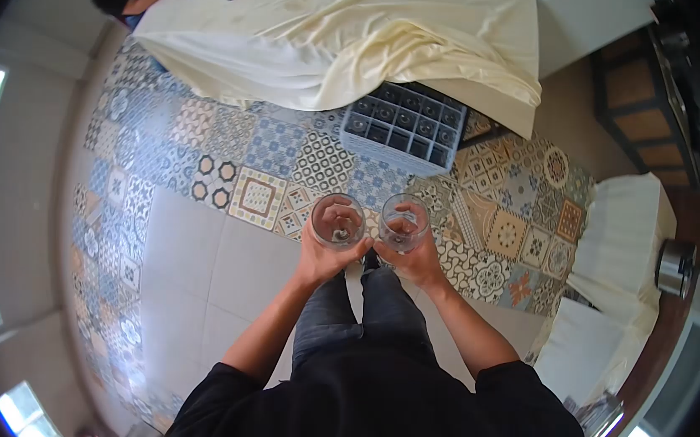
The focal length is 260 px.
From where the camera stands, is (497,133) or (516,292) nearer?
(497,133)

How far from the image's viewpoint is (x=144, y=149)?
1345mm

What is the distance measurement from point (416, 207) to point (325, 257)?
0.169 meters

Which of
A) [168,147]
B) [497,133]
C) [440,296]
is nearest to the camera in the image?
[440,296]

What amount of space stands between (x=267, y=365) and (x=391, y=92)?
1.083 metres

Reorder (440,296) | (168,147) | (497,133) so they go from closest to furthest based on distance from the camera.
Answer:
(440,296) → (497,133) → (168,147)

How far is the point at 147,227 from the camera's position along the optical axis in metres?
1.379

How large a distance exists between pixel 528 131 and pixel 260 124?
4.294 ft

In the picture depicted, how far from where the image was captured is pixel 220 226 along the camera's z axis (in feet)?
4.581

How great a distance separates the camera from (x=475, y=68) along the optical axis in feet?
2.003

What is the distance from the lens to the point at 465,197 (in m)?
1.399

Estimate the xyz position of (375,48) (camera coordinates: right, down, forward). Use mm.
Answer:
(73, -478, 608)

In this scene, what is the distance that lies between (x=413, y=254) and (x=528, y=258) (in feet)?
5.078

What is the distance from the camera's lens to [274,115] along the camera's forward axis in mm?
1329

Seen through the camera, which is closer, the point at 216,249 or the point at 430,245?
the point at 430,245

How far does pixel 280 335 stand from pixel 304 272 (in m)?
0.126

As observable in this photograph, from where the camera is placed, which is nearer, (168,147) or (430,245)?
(430,245)

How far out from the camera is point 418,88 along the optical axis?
100.3cm

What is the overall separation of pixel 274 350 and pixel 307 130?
118.8cm

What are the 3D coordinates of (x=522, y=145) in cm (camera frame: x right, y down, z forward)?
(115.7, -47.9, 139.7)

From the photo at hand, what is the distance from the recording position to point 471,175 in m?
1.384

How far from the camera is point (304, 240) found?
0.413m

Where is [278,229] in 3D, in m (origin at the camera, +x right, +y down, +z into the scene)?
(-0.400, 0.064, 1.406)
